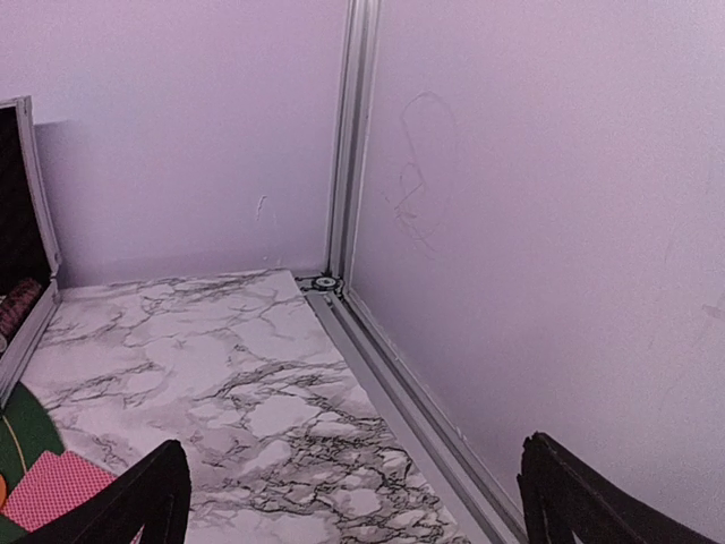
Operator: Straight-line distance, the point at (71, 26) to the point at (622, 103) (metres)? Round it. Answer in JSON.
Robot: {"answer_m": 0.52}
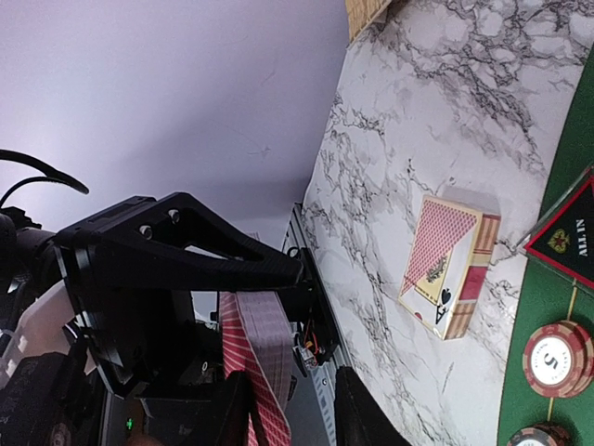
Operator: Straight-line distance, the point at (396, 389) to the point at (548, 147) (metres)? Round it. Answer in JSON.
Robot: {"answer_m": 0.24}
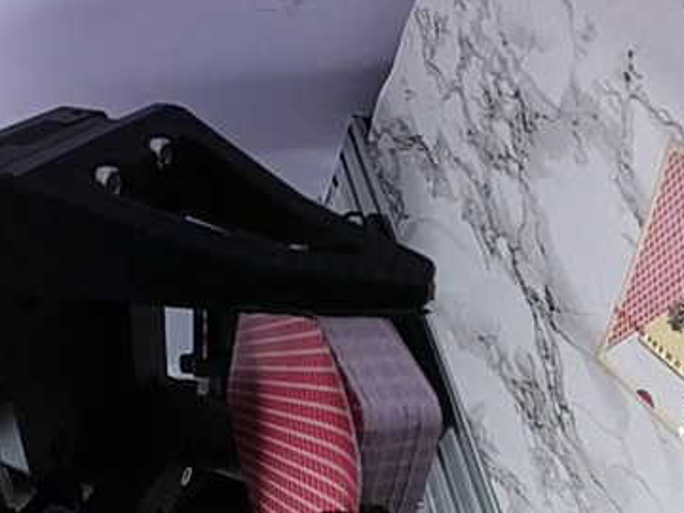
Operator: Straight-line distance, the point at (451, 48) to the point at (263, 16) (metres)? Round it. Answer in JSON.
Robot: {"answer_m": 0.19}
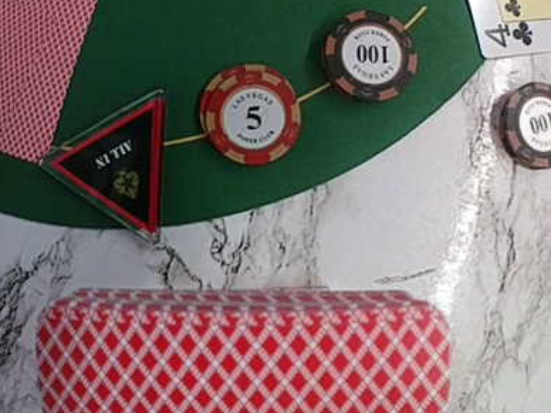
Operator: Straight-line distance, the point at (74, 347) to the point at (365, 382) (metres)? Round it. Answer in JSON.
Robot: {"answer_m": 0.04}
